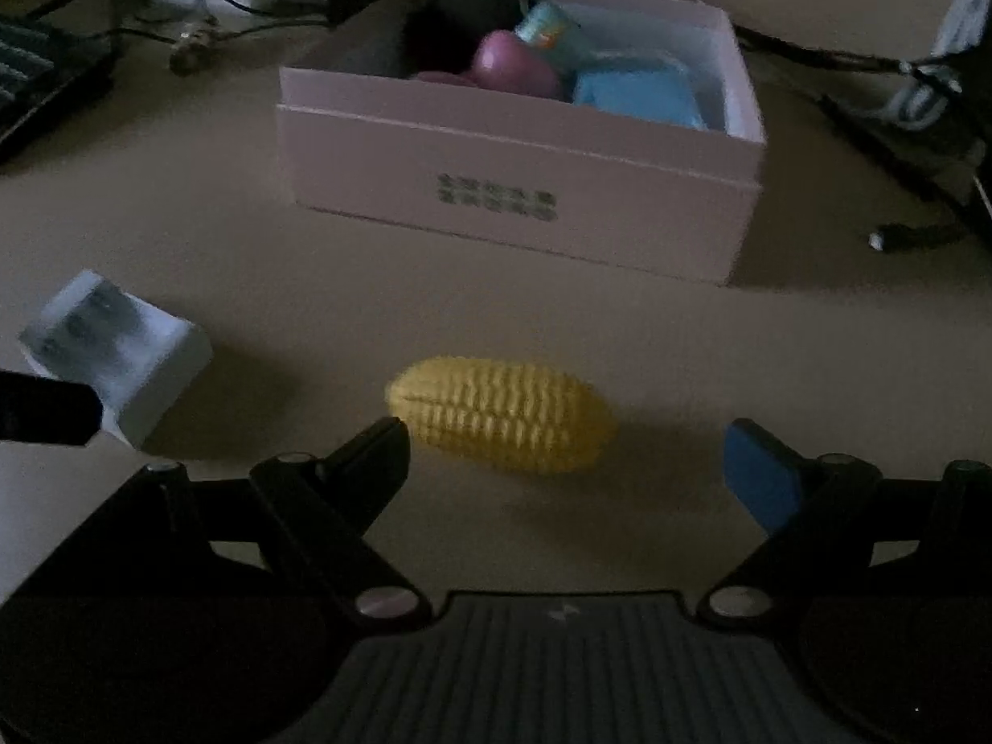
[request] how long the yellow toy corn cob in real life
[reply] 0.065 metres
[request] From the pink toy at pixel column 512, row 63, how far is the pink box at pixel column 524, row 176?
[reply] 0.082 metres
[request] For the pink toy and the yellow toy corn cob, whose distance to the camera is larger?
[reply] The pink toy
